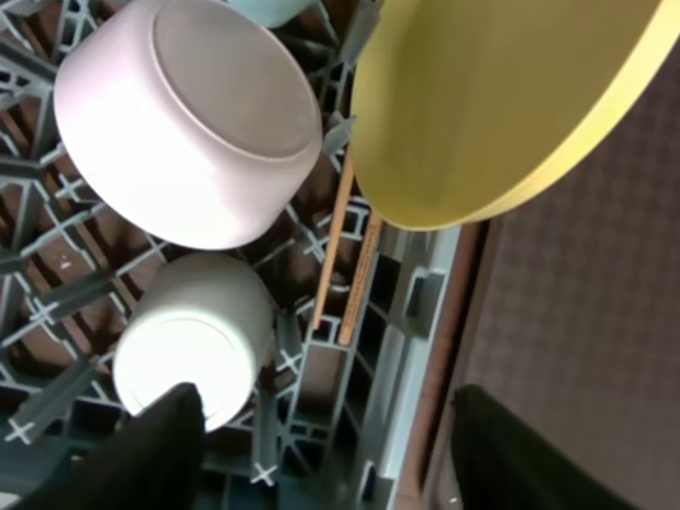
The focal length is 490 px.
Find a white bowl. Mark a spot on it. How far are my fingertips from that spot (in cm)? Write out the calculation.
Where the fingertips would meet: at (317, 412), depth ≈ 9.5 cm
White bowl: at (188, 115), depth ≈ 17.6 cm
Ahead = object depth - fingertip depth = 17.6 - 9.5 = 8.1 cm
Right of the fingertips ≈ -4.7 cm
Down from the fingertips ≈ -7.7 cm
Total distance = sqrt(ahead^2 + right^2 + down^2) = sqrt(8.1^2 + (-4.7)^2 + (-7.7)^2) = 12.1 cm
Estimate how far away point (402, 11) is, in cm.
25.9
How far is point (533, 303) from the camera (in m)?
0.32
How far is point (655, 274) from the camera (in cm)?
33.0
